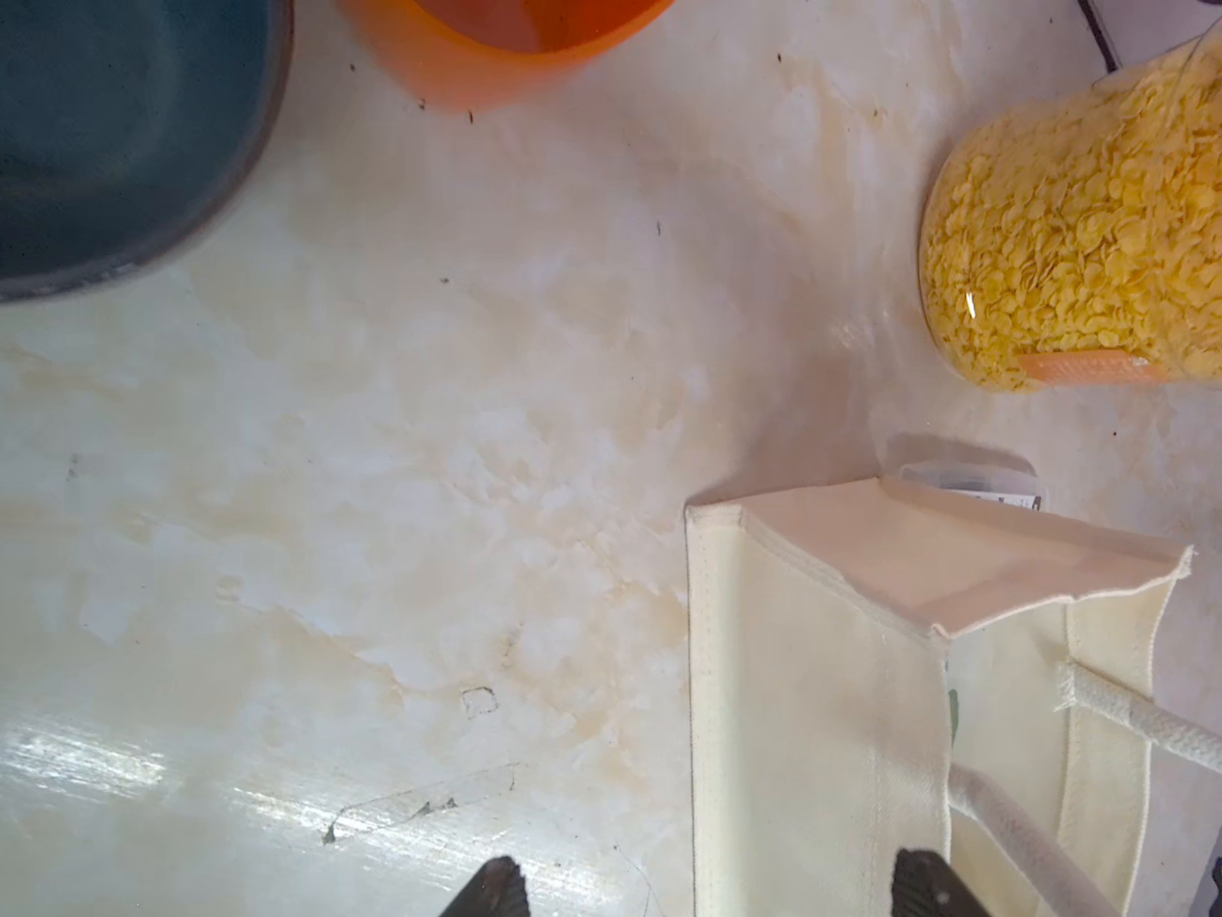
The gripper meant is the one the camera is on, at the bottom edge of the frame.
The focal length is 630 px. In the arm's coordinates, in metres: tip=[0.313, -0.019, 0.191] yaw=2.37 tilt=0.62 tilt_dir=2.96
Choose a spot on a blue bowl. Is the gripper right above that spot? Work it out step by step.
Blue bowl: pixel (22, 143)
Going straight down, the gripper lands at: (468, 625)
Error right in the picture ≈ -0.107 m
Error up in the picture ≈ 0.139 m
Picture right, in the arm's axes = (cos(yaw), sin(yaw)) = (cos(2.37), sin(2.37)) = (-0.717, 0.697)
Picture up, in the arm's axes = (-sin(yaw), cos(yaw)) = (-0.697, -0.717)
Move = error right * picture right + error up * picture up = -0.107 * (-0.717, 0.697) + 0.139 * (-0.697, -0.717) = (-0.020, -0.174) m
New position = tip + move = (0.313, -0.019) + (-0.020, -0.174) = (0.293, -0.193) m
Length of the move = sqrt((-0.020)^2 + (-0.174)^2) = 0.175 m
Lined up (within 0.02 m)? 0.175 >= 0.02, so no
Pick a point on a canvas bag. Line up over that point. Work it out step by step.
Canvas bag: pixel (907, 621)
Going straight down, the gripper lands at: (468, 625)
Error right in the picture ≈ 0.096 m
Error up in the picture ≈ 0.018 m
Picture right, in the arm's axes = (cos(yaw), sin(yaw)) = (cos(2.37), sin(2.37)) = (-0.717, 0.697)
Picture up, in the arm's axes = (-sin(yaw), cos(yaw)) = (-0.697, -0.717)
Move = error right * picture right + error up * picture up = 0.096 * (-0.717, 0.697) + 0.018 * (-0.697, -0.717) = (-0.081, 0.054) m
New position = tip + move = (0.313, -0.019) + (-0.081, 0.054) = (0.232, 0.035) m
Length of the move = sqrt((-0.081)^2 + 0.054^2) = 0.097 m
Lined up before the move (within 0.02 m)? 0.097 >= 0.02, so no
